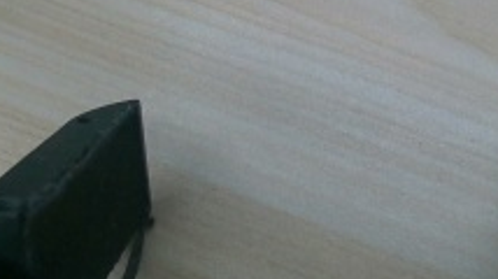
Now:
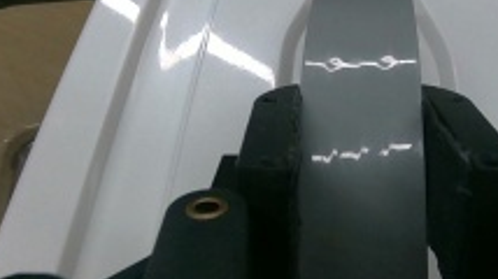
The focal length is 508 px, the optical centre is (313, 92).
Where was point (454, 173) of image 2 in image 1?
on the gripper
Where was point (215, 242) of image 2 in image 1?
on the gripper
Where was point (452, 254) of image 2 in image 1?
on the gripper
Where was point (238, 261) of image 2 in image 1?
on the gripper
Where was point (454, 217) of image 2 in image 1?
on the gripper
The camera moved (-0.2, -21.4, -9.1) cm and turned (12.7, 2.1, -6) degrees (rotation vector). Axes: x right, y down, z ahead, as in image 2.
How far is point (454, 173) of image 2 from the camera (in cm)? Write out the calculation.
Match in image 1: it moves with the camera, so can't triangulate
Depth by eye ≈ 8.0 cm
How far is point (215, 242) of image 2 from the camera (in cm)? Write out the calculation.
Match in image 1: it moves with the camera, so can't triangulate
Depth by eye ≈ 6.3 cm
